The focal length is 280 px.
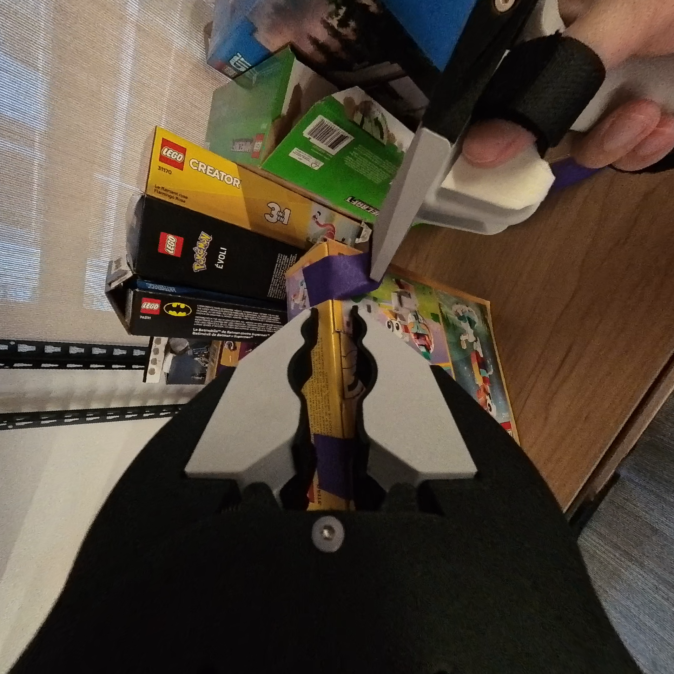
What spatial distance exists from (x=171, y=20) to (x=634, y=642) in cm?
203.6

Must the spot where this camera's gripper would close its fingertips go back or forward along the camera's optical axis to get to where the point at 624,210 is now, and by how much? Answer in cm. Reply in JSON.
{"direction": "forward", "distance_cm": 5.1}

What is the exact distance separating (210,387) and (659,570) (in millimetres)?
1563

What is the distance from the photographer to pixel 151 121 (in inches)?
18.41

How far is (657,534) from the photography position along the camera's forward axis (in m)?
0.931

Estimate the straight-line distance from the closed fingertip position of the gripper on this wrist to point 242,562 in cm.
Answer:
11.9

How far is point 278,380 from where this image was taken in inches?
3.53

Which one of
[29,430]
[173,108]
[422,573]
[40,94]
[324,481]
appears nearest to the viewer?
[422,573]

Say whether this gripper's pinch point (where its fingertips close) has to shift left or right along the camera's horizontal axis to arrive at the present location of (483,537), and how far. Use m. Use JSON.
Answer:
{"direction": "right", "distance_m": 0.026}

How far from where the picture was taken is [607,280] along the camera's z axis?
207 millimetres

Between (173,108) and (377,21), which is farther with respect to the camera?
(173,108)

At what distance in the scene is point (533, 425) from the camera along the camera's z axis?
234mm

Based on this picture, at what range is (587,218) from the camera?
21.9 cm

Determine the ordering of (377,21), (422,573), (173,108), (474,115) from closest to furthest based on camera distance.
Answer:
(422,573), (474,115), (377,21), (173,108)

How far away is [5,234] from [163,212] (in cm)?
34.8

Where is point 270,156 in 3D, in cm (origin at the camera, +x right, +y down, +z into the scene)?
(-5.6, -15.1, 23.6)

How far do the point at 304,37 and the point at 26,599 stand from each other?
112.5cm

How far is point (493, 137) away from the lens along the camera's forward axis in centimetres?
10.4

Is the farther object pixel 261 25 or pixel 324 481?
pixel 261 25

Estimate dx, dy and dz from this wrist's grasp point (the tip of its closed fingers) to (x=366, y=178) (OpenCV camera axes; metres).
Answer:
(0.028, -0.132, 0.108)

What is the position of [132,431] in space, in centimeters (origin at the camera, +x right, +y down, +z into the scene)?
(-44.5, 20.7, 61.6)

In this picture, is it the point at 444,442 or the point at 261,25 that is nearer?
the point at 444,442

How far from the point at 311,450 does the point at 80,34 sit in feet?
2.109

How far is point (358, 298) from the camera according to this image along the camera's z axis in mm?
158

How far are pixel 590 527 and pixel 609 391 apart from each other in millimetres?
1323

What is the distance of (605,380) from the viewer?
203 mm

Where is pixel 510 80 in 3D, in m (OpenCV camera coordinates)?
(0.059, -0.088, 0.097)
